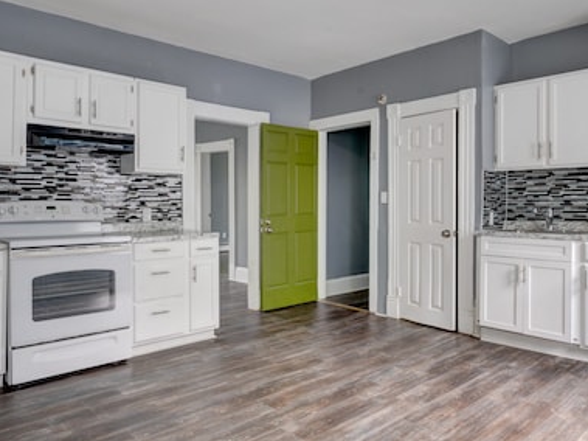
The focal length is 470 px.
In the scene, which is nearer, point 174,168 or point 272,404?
point 272,404

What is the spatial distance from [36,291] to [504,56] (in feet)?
14.5

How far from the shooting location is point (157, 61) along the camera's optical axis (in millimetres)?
4394

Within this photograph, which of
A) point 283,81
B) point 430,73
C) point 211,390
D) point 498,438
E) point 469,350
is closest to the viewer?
point 498,438

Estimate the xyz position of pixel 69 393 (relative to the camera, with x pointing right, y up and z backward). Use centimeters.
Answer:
(-140, -108, -294)

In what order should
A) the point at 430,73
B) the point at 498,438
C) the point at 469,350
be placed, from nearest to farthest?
the point at 498,438
the point at 469,350
the point at 430,73

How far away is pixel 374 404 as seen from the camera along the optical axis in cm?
276

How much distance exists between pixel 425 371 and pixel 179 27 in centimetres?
342

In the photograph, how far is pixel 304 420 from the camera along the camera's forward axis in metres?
2.57

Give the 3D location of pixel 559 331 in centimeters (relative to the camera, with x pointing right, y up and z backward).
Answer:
(202, -84, -357)

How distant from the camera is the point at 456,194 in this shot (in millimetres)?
4323

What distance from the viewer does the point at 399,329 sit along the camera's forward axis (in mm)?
4391

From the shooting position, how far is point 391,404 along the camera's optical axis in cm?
276

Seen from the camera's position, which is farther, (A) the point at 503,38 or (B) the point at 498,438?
(A) the point at 503,38

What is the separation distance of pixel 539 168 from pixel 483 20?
4.42 ft

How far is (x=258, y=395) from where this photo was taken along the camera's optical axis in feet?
9.54

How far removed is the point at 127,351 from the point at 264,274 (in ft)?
6.19

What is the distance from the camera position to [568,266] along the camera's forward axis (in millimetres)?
3515

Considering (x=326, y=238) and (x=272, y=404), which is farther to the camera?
(x=326, y=238)

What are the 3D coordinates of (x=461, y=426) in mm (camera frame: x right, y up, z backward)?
(895, -1096, -2507)

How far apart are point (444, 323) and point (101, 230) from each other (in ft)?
10.4

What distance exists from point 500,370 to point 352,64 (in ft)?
11.3

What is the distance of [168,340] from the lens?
151 inches
